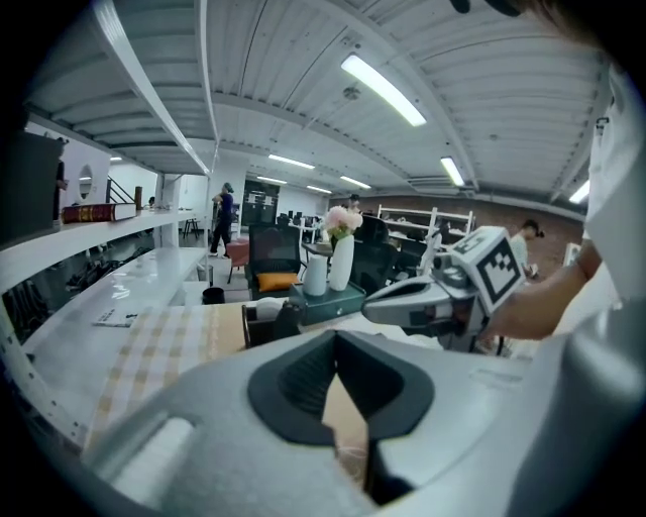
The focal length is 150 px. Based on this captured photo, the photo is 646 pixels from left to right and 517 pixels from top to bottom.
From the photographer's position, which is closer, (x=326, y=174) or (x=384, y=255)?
(x=384, y=255)

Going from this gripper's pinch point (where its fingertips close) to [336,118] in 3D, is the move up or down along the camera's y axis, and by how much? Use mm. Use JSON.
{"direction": "up", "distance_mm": 2409}

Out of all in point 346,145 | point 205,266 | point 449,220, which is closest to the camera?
point 205,266

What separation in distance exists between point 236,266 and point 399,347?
247.3cm

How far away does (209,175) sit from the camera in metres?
1.263

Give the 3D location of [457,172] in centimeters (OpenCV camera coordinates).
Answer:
(233.1, -153.2, 206.6)

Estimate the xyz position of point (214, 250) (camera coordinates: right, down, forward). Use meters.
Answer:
(-2.670, -0.123, 3.047)

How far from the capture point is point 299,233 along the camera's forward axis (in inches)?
59.42

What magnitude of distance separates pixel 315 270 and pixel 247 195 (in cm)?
507.7

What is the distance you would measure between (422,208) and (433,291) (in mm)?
4919

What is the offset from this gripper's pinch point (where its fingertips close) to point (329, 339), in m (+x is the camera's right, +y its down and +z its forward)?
(-0.008, 0.003, -0.015)

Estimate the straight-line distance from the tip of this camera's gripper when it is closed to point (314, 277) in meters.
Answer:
0.377

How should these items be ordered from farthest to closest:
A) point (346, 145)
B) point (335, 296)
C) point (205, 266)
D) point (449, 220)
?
point (449, 220), point (346, 145), point (205, 266), point (335, 296)

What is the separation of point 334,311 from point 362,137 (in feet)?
10.973

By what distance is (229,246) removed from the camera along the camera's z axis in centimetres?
197.6

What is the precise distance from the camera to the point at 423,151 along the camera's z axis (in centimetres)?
244.1

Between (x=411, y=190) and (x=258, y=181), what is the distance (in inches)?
192.06

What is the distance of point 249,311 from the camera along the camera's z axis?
28.6cm

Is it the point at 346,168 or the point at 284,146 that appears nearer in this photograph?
the point at 284,146

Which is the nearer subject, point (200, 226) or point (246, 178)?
point (200, 226)

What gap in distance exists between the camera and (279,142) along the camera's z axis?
3.092 meters

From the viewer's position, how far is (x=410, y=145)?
2.403 metres

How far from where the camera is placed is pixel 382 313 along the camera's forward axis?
167 mm

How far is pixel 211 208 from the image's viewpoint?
3.832 m

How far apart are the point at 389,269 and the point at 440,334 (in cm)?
82.9

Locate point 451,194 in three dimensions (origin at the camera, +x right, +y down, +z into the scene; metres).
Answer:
(3.425, -1.737, 3.421)

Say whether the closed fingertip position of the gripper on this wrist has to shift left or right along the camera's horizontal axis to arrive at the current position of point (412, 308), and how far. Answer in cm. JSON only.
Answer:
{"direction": "right", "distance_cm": 8.2}
